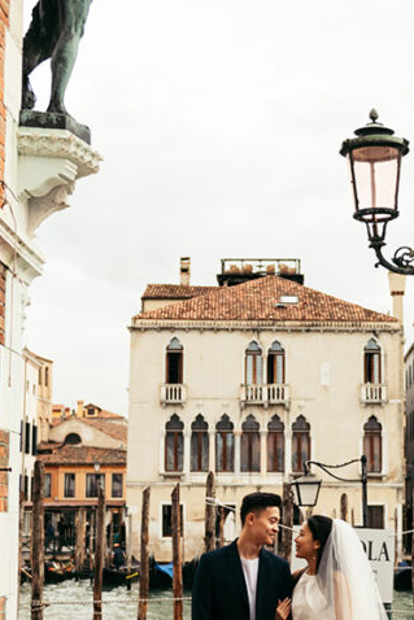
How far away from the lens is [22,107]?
5408 millimetres

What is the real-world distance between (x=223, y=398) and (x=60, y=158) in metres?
31.6

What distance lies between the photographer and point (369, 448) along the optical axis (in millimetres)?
36138

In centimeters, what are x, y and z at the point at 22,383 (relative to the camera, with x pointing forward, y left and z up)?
(518, 80, -32)

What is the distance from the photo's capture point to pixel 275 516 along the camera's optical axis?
14.5 feet

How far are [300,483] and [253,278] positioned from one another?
29361 millimetres

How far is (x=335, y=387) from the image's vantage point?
120ft

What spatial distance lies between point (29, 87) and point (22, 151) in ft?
1.64

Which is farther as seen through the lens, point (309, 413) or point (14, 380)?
point (309, 413)

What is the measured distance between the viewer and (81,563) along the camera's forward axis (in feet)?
126

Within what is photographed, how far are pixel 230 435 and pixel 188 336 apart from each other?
131 inches

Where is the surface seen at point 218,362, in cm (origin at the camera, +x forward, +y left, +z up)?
(3662, -37, -164)

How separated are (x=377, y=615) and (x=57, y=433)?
5483 centimetres

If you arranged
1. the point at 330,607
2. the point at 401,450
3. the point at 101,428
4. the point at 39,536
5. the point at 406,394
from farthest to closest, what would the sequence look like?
the point at 101,428
the point at 406,394
the point at 401,450
the point at 39,536
the point at 330,607

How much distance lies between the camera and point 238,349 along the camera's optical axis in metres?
36.7

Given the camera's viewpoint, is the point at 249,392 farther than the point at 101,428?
No

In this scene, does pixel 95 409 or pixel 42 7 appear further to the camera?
pixel 95 409

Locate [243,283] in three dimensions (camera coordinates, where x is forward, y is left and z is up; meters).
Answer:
(39.90, -1.23, 0.88)

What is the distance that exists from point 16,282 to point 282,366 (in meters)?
31.9

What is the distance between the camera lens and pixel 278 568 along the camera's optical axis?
14.8 feet

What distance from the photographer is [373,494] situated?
35.4m

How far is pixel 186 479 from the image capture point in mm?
36337

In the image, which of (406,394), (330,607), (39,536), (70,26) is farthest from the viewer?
(406,394)
